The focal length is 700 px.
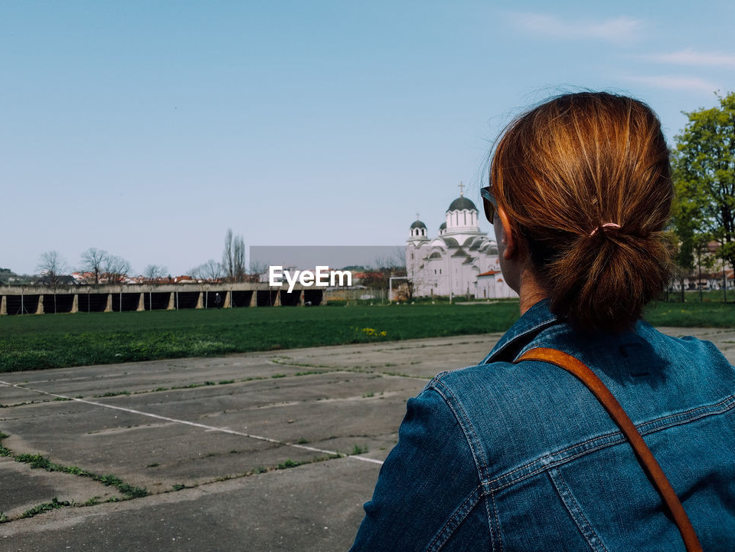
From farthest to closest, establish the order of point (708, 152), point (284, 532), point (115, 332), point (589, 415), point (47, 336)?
point (708, 152)
point (115, 332)
point (47, 336)
point (284, 532)
point (589, 415)

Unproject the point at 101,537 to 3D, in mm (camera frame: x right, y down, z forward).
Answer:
(-1655, 1625, 4459)

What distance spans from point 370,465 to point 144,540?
2.17 metres

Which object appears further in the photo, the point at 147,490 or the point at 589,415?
the point at 147,490

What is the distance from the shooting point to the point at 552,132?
1.07 m

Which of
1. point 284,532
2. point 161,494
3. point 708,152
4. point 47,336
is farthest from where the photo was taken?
point 708,152

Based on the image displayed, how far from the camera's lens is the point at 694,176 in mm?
42327

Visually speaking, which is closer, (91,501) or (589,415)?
(589,415)

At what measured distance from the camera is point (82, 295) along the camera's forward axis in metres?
75.8

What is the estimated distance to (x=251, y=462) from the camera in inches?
246

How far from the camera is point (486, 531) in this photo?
91 centimetres

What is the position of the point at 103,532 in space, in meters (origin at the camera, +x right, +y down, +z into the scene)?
(-1.67, 1.62, 4.53)

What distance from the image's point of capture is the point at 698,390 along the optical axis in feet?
3.57

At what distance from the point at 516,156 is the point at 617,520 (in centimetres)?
55

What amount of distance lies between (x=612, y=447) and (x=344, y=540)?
3726 mm

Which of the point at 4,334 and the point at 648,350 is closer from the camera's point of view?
the point at 648,350

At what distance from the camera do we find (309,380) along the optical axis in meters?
11.9

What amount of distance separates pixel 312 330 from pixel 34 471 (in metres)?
17.9

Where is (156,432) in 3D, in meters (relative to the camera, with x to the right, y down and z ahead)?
(-2.26, 1.68, 7.66)

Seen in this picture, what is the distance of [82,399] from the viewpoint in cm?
1047

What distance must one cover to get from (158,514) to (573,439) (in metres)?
4.50

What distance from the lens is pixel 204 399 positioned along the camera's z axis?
10.0 metres

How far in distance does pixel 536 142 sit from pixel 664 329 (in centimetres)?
2369
